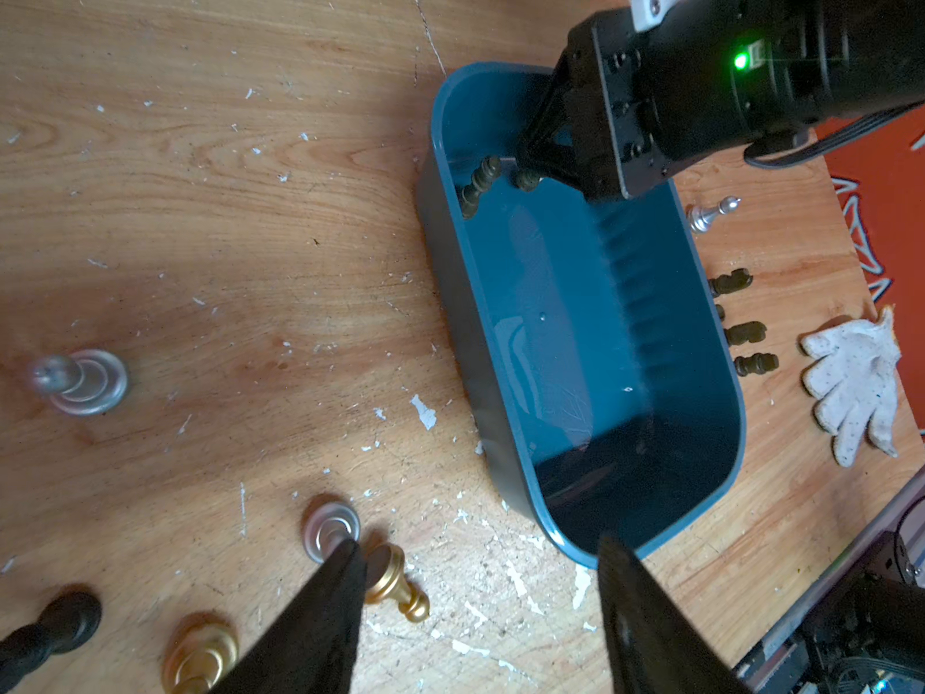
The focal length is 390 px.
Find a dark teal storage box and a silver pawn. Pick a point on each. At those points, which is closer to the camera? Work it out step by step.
Dark teal storage box: pixel (587, 336), depth ≈ 27.9 cm
Silver pawn: pixel (82, 381), depth ≈ 14.7 cm
Depths: 14.7 < 27.9
Closer: silver pawn
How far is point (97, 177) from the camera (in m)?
0.175
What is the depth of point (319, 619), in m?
0.070
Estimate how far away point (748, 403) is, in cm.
35.1
